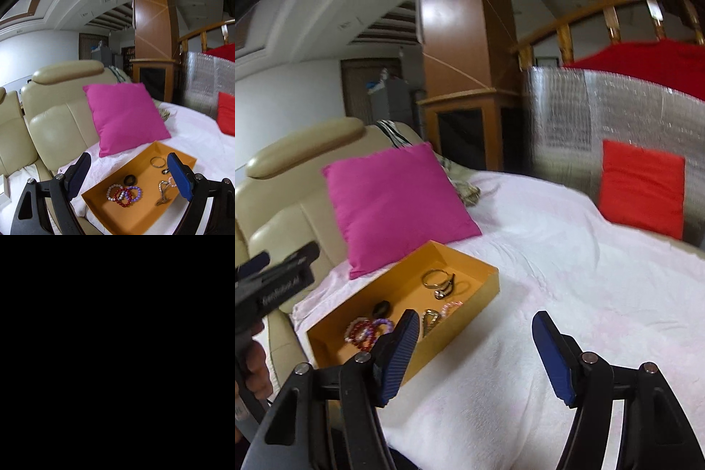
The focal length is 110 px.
Comparing how far the shallow orange cardboard tray at pixel (x=110, y=182) and the white towelling cover at pixel (x=209, y=144) are from the camera, the nearer is the shallow orange cardboard tray.
The camera is separated from the magenta square cushion at pixel (x=124, y=117) by 48.5 cm.
The vector from the white towelling cover at pixel (x=209, y=144) to the shallow orange cardboard tray at pixel (x=110, y=182) has a length of 55.4 cm.
Straight-line distance, the magenta square cushion at pixel (x=124, y=117) to pixel (x=148, y=132): 13.4 cm.
Looking through the camera, pixel (x=179, y=89) is about 100.1 cm away.
In the real scene, pixel (x=179, y=89) and pixel (x=116, y=50) are separated by 480.1 cm, point to point.
